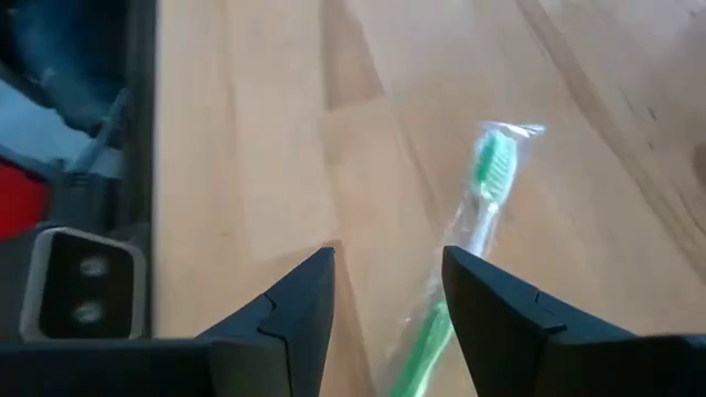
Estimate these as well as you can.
which way to nudge the arm for the green toothbrush located at (485, 189), left or right
right
How much does the wrist need to advance for the fingertips to be even with the green toothbrush located at (485, 189)?
1.8 inches
